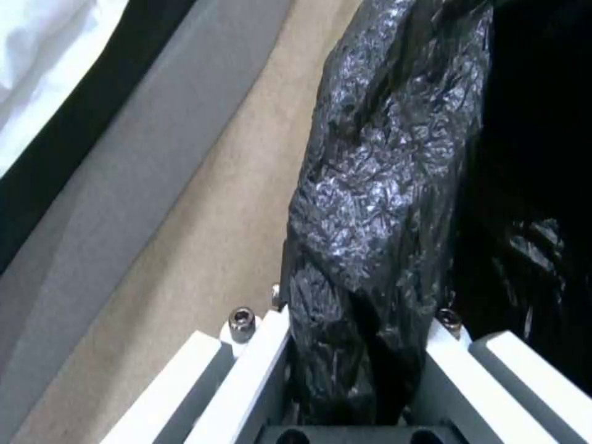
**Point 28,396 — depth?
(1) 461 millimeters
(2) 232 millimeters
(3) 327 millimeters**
1

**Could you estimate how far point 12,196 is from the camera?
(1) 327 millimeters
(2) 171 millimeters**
1

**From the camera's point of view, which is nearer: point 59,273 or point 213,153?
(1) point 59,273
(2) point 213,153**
1

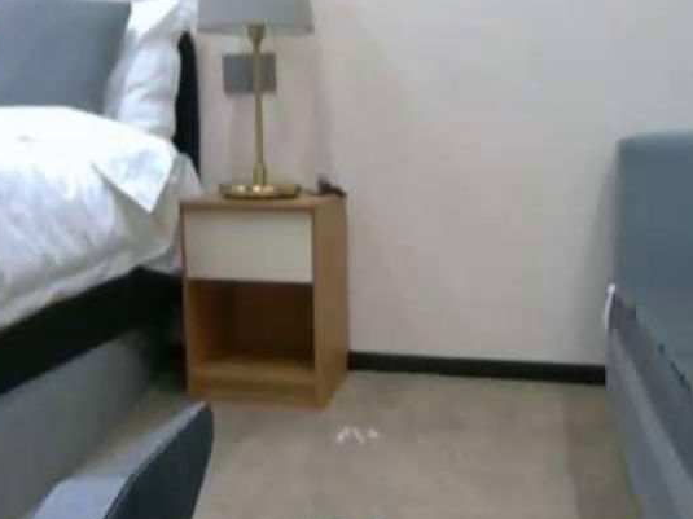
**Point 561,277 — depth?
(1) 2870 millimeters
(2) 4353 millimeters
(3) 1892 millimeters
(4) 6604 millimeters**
3

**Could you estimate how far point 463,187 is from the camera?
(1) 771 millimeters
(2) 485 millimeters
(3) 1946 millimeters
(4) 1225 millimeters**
3

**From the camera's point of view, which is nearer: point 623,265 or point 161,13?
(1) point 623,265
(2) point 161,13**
1

